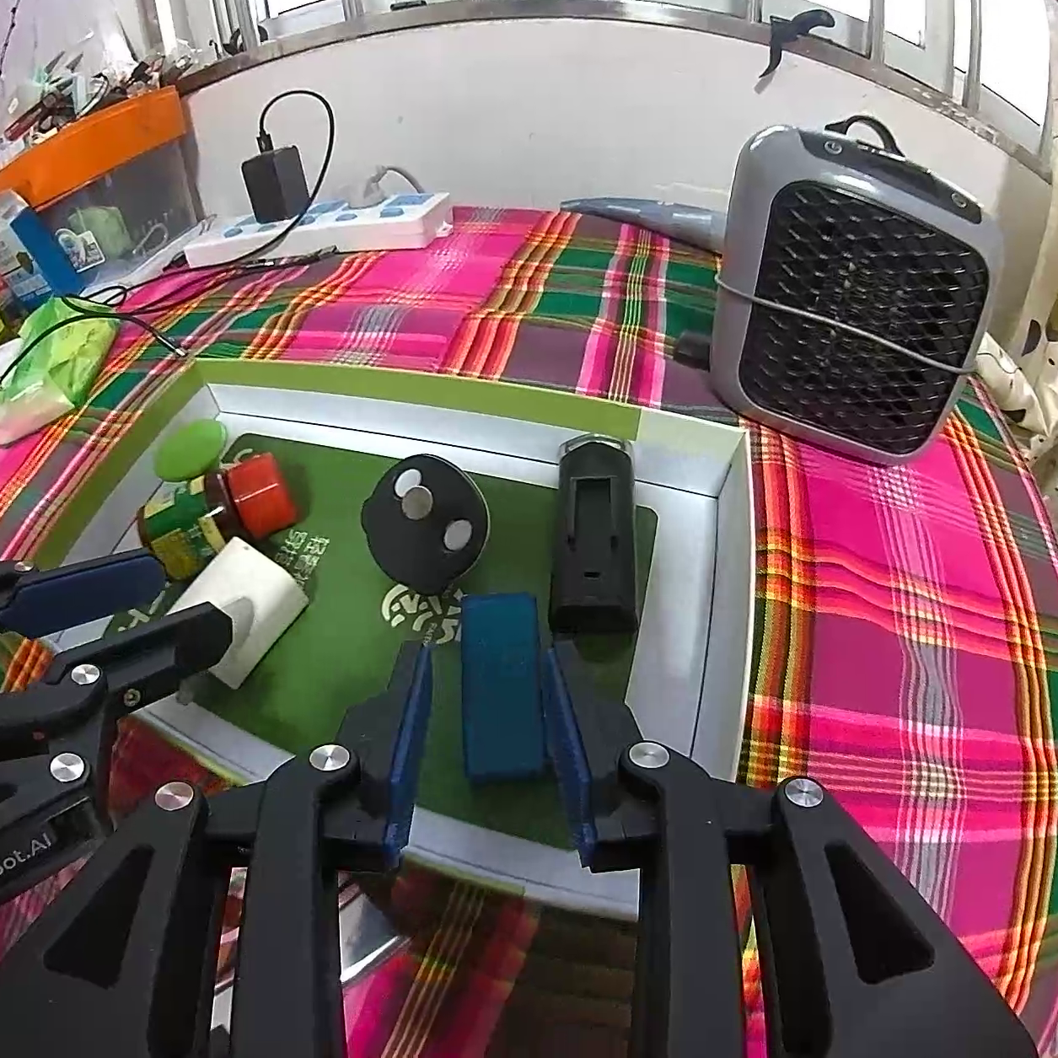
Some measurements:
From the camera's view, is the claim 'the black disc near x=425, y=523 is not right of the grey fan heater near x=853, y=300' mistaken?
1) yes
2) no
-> 2
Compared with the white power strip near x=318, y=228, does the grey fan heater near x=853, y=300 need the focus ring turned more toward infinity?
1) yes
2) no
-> 2
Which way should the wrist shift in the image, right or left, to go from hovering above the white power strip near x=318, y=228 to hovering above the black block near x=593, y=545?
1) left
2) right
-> 2
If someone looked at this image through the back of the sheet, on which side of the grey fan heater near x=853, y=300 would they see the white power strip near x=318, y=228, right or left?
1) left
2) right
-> 2
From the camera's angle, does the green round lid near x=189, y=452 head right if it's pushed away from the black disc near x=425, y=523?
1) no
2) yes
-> 1
